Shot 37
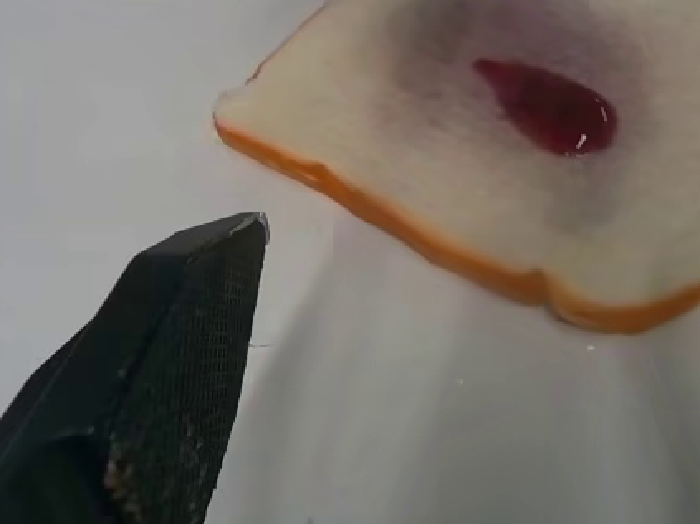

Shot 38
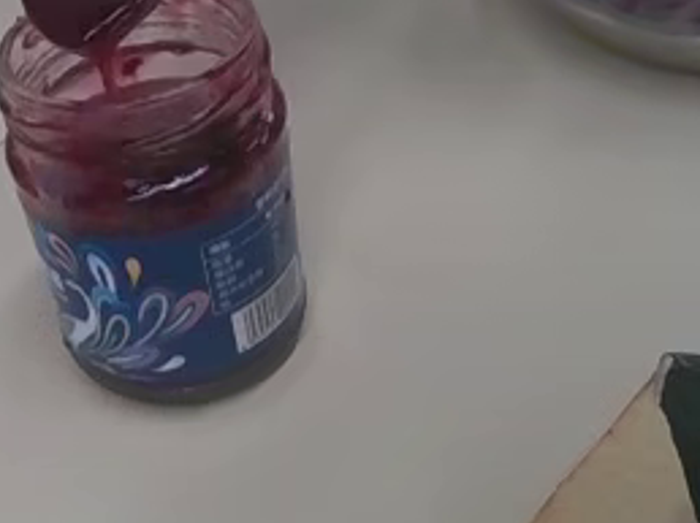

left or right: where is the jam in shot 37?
Right
